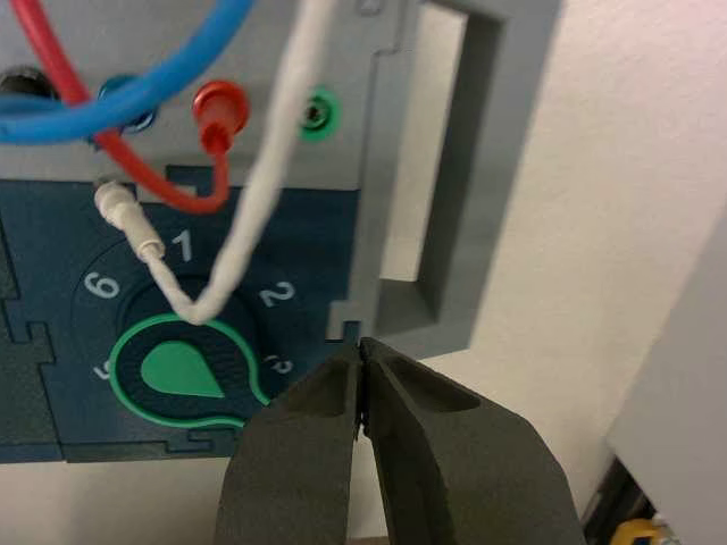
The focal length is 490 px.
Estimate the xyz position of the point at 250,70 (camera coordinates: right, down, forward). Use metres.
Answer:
(-0.029, -0.051, 0.119)

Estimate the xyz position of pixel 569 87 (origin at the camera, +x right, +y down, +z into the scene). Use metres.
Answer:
(0.094, -0.085, 0.227)

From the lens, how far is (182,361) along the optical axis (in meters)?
0.133

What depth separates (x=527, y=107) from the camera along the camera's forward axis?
0.450ft

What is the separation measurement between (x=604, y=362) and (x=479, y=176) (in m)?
0.231

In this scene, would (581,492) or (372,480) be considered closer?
(372,480)

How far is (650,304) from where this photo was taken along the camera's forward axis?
30.3cm

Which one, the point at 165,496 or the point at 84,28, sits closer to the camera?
the point at 84,28

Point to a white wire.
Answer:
(240,244)

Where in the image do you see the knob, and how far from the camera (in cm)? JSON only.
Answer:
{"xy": [182, 374], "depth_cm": 13.5}

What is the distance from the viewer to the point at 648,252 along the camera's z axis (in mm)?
283

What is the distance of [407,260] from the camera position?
25.5cm

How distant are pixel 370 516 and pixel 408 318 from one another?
24.1cm

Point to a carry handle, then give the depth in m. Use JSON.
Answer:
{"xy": [443, 170], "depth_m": 0.165}

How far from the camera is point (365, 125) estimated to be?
0.131 meters

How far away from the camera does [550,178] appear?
0.249 m

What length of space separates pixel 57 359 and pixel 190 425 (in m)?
0.050

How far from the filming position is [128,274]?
139 mm

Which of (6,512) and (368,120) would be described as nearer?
(368,120)

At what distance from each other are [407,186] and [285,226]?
0.353 feet
